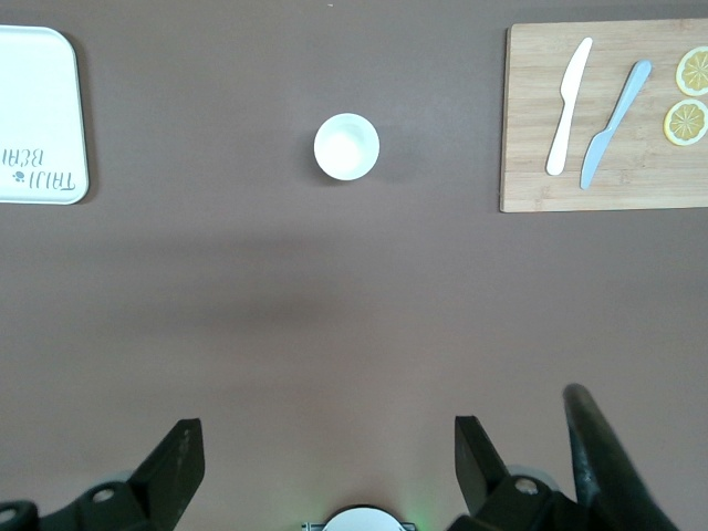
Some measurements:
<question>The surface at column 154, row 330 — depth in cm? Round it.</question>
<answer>63</answer>
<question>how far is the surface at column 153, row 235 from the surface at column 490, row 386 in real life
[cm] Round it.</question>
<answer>55</answer>
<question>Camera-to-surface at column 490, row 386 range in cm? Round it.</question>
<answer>66</answer>
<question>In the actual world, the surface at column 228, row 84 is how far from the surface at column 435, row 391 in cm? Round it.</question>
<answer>53</answer>
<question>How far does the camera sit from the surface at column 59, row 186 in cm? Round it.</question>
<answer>58</answer>
